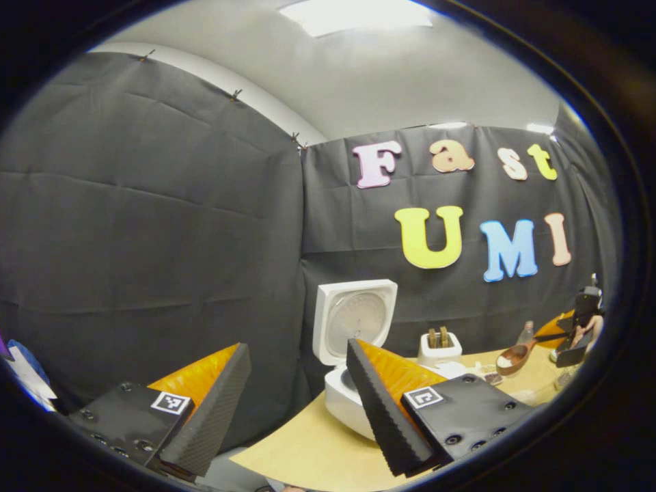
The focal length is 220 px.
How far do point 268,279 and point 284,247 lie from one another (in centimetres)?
22.6

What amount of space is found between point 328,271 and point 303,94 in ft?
8.683

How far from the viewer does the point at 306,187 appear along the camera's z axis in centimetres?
135.9

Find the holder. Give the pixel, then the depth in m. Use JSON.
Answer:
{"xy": [439, 347], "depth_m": 0.544}

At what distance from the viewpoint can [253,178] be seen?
1004 mm

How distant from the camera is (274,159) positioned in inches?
46.44

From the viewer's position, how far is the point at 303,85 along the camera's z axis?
2.017 m

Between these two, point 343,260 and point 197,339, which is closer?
point 197,339

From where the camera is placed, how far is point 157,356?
47.2cm

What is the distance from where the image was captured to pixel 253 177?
39.78 inches

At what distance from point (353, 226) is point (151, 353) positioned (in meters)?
1.128

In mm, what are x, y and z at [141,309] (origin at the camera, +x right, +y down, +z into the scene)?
(-566, 228, 465)

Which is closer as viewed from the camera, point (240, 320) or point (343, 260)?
point (240, 320)

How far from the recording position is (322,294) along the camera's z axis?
1.607 ft

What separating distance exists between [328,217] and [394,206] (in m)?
0.381

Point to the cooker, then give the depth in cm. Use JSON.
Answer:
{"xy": [345, 401], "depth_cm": 39.3}

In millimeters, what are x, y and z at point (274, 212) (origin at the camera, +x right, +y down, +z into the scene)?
(-285, -208, 1135)

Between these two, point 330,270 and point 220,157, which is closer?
point 220,157

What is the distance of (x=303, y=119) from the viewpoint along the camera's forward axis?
2793 mm

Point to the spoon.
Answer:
(514, 358)
